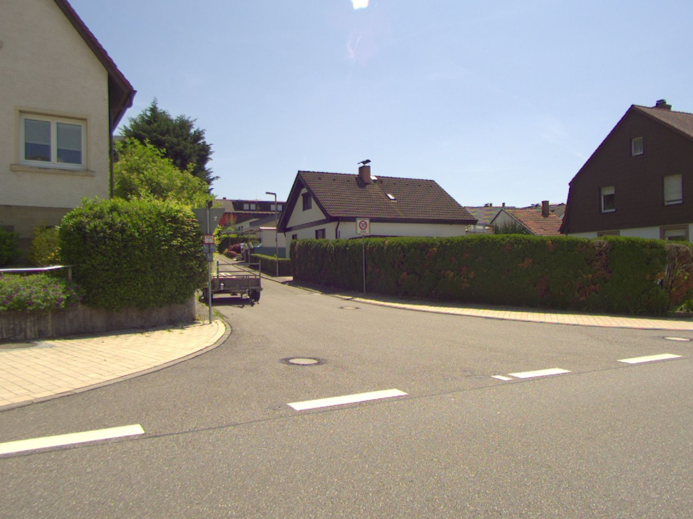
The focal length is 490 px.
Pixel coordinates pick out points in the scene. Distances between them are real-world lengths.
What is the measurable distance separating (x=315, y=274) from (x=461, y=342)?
16127 mm

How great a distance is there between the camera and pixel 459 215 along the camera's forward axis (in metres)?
37.9

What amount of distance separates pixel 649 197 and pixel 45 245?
27694 millimetres

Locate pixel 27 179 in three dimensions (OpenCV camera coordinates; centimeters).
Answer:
(-768, -185, 1140)

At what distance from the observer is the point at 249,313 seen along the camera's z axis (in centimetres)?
1343

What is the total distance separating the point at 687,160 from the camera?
2509 cm

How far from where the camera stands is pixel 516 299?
17.3 m

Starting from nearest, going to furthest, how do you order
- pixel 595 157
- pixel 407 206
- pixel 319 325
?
pixel 319 325 → pixel 595 157 → pixel 407 206

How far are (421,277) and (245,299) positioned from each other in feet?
21.1

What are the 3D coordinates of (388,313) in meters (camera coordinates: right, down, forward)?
(1.18, 1.49, 14.18)

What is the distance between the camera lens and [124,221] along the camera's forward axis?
987 centimetres

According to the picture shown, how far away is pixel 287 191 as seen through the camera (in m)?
38.4

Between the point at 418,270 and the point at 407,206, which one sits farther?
the point at 407,206

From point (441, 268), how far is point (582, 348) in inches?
350

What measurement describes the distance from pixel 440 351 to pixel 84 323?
6846mm

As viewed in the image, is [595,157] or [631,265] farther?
[595,157]

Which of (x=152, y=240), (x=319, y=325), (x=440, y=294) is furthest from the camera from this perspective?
(x=440, y=294)

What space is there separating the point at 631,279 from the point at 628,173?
14.1 metres

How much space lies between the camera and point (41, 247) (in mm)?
10726

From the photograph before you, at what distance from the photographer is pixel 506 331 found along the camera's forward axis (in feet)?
37.0

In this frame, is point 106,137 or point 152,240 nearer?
point 152,240

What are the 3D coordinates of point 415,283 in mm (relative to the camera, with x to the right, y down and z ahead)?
(2492, 853, 18376)

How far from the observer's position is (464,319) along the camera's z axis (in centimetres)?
1319
